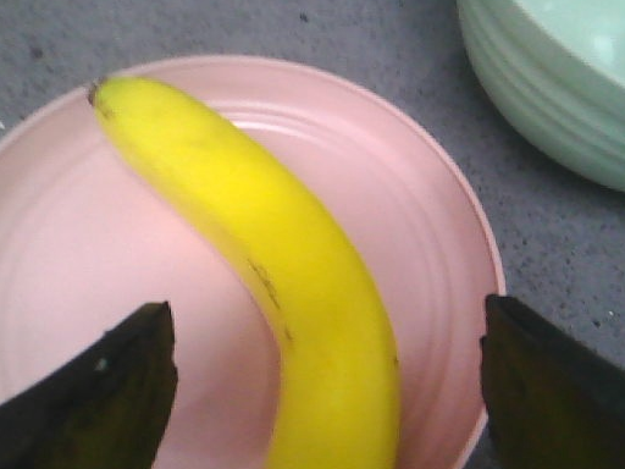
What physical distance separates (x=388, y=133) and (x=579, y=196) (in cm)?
9.2

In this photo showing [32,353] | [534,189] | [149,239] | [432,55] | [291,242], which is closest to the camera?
[291,242]

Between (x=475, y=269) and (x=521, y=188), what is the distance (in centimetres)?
6.0

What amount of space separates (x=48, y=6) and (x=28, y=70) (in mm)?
40

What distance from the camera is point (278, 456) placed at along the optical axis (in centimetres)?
16.9

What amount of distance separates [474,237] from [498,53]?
6.8 cm

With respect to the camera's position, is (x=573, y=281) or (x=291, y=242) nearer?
(x=291, y=242)

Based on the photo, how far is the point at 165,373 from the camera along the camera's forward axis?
4.25 inches

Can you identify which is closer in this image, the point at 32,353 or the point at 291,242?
the point at 291,242

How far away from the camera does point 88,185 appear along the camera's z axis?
239 millimetres

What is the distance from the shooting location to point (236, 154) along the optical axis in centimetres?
19.0

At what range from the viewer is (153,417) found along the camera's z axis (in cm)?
10.3

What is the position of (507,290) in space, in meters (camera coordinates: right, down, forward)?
(0.078, 0.022, 0.241)

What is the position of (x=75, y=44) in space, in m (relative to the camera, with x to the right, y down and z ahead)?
(-0.108, -0.086, 0.273)

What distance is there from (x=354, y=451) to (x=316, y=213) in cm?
6.9

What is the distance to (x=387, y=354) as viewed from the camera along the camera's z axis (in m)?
0.179

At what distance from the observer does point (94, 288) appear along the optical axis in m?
0.223

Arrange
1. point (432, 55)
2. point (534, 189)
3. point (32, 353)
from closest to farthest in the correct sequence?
point (32, 353) → point (534, 189) → point (432, 55)

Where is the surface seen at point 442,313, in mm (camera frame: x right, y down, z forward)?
(48, 29, 222)

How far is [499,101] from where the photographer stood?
23.6 cm

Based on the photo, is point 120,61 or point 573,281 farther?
point 120,61

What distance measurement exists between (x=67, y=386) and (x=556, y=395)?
0.218 ft

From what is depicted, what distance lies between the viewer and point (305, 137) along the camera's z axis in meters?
0.253
